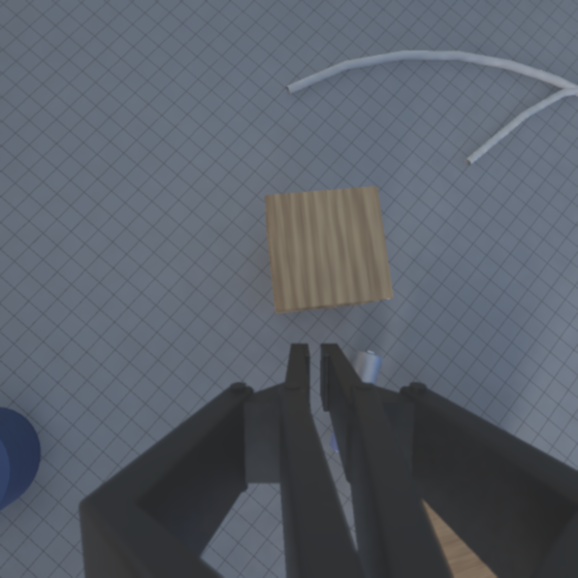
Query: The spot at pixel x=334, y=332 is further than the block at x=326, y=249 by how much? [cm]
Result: 4.4 cm
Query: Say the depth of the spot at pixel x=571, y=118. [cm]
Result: 19.4 cm
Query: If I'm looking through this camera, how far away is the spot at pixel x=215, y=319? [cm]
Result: 16.9 cm
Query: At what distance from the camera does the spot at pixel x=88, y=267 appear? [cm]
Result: 16.8 cm
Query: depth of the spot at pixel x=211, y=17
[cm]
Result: 18.8 cm
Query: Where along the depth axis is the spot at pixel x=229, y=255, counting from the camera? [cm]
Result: 17.3 cm
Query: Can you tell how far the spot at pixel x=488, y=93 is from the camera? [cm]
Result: 19.3 cm
